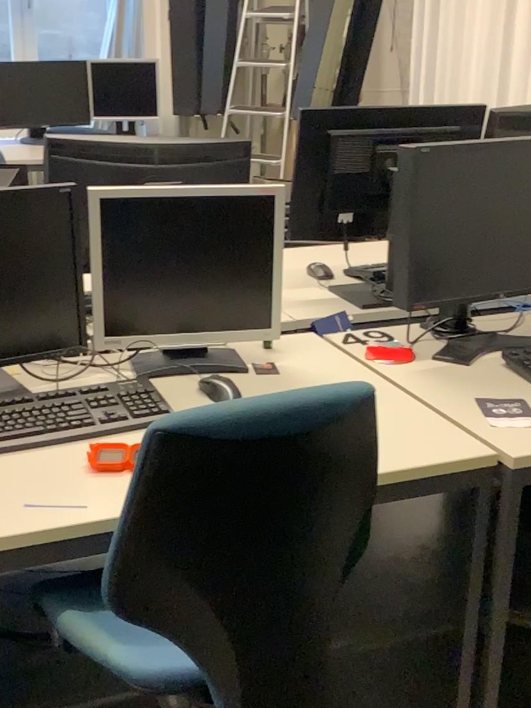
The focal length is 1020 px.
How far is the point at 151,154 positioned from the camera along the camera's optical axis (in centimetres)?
280

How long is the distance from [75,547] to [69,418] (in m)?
0.37

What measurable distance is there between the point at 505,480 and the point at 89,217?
3.26ft

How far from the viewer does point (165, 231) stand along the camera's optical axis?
2184mm

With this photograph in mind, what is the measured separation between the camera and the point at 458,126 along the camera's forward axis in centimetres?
288

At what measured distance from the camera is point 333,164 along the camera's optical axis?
2813 millimetres

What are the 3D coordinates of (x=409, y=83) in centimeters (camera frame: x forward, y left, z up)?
(473, -66, 124)

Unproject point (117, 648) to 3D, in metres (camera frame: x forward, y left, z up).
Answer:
(1.54, 0.22, -0.45)

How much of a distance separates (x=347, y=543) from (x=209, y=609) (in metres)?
0.23

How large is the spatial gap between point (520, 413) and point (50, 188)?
1065 mm

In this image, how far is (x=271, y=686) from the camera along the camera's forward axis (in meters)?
1.41

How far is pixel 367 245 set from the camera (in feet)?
9.89

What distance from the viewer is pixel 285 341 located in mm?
2478

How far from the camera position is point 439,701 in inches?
91.4

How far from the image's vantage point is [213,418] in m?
1.30

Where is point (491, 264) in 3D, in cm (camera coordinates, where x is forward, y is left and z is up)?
(240, -53, 21)
